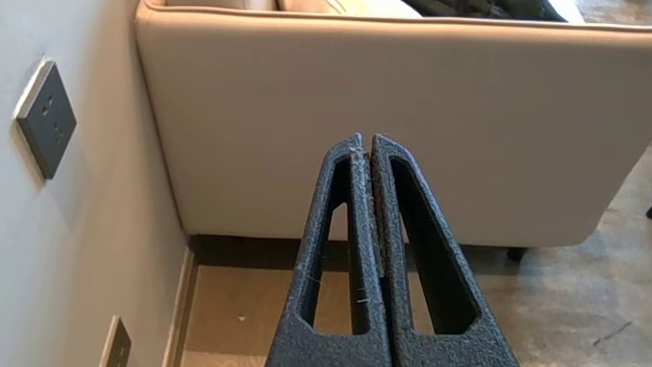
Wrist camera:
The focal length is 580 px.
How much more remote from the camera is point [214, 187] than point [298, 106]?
159 millimeters.
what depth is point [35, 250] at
546 millimeters.
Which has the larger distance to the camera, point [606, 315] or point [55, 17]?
Point [606, 315].
